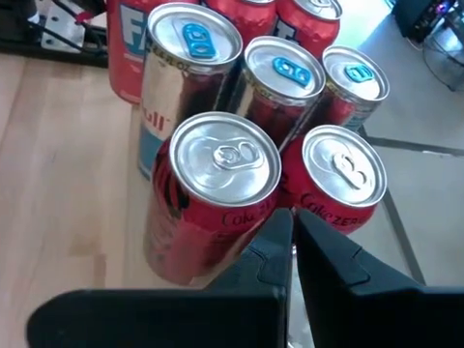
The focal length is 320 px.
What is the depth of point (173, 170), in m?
0.136
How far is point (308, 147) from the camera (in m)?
0.173
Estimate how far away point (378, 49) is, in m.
2.763
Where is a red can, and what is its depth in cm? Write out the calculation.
Location: (308, 17)
Endpoints: (276, 24), (338, 30)
Span in pixels = sqrt((338 - 276)^2 + (30 - 24)^2) = 62 px
Physical span: about 5.5 cm
Depth = focal length * physical span / span in pixels = 320 * 5.5 / 62 = 28.4 cm
